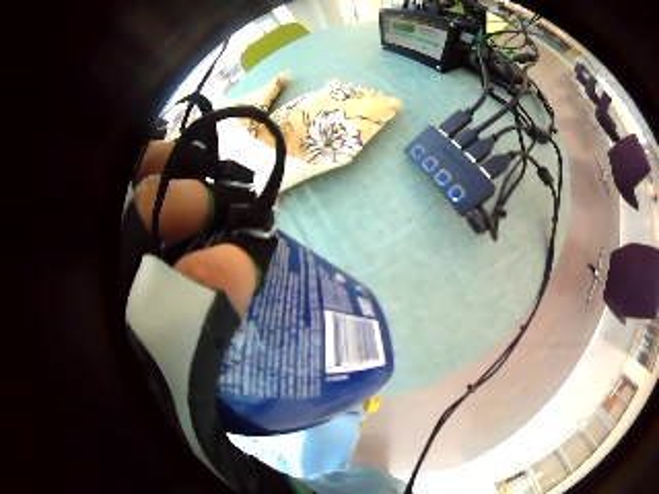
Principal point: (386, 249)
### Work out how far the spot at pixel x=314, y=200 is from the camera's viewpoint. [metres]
~0.176 meters

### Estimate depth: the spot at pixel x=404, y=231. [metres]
~0.172 meters

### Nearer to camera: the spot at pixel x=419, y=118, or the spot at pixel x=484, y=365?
The spot at pixel x=419, y=118

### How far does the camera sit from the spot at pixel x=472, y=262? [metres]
~0.170 meters

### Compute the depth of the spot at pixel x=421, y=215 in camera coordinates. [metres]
~0.169 meters

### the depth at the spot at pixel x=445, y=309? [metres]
~0.178 meters

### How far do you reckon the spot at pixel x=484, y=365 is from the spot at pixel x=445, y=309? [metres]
~0.133 meters

